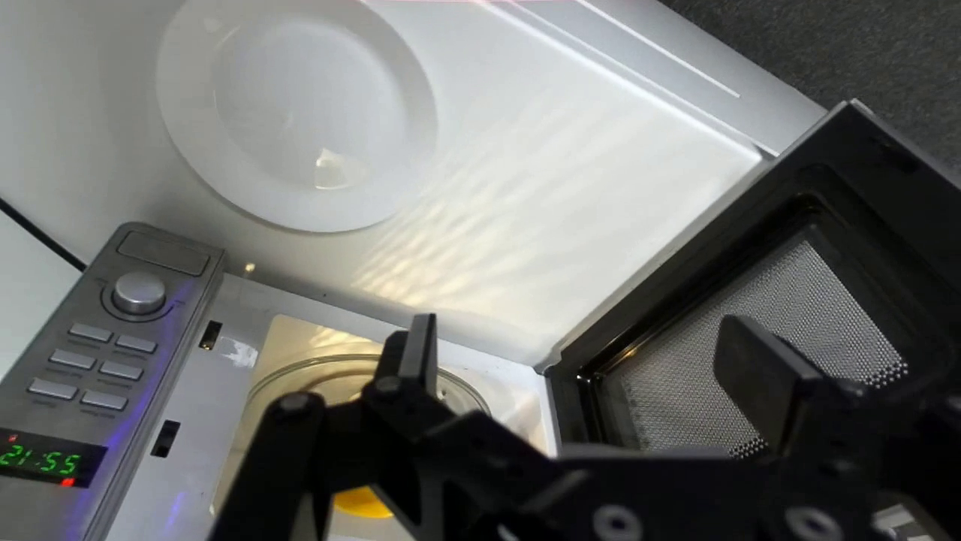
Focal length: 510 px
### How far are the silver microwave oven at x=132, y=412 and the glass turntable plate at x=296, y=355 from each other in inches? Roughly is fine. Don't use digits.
seven inches

